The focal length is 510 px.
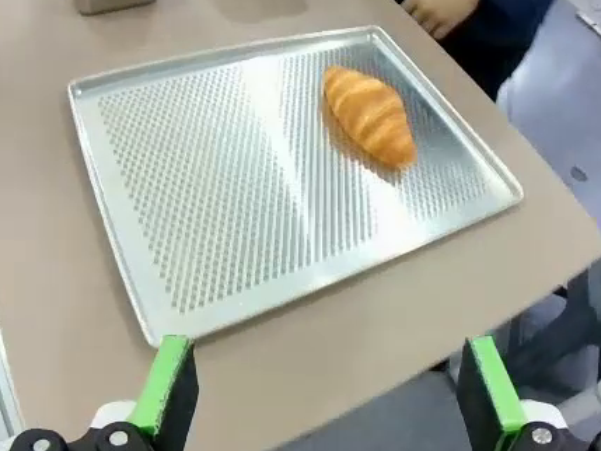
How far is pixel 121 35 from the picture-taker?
1.839 ft

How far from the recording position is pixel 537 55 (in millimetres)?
2400

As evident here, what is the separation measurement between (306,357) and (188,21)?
0.44 metres

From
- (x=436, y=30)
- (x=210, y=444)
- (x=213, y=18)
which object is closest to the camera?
(x=210, y=444)

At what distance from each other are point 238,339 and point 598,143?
7.488 ft

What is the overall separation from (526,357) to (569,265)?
89.0cm

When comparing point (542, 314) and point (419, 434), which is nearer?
point (419, 434)

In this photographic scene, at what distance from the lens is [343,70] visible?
1.732 ft

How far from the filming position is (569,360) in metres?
1.36

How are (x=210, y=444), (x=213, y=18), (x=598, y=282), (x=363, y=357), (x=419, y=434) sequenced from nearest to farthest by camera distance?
(x=210, y=444) < (x=363, y=357) < (x=213, y=18) < (x=598, y=282) < (x=419, y=434)

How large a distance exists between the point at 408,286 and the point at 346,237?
7.0 centimetres

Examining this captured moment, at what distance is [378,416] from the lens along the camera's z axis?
125.1 cm

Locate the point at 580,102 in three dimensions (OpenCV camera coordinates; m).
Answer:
(1.416, -0.614, 2.242)

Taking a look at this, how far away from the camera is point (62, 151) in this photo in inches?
17.84

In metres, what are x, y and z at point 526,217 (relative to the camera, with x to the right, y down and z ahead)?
(0.242, -0.007, 0.507)

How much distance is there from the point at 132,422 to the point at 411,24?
69.7 centimetres

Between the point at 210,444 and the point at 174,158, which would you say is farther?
the point at 174,158

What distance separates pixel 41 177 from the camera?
43.3 cm

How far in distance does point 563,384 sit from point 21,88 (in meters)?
1.51

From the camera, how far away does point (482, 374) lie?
0.380ft

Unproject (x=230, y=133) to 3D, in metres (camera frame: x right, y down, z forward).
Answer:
(-0.071, -0.091, 0.499)

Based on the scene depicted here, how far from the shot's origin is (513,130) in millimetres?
587
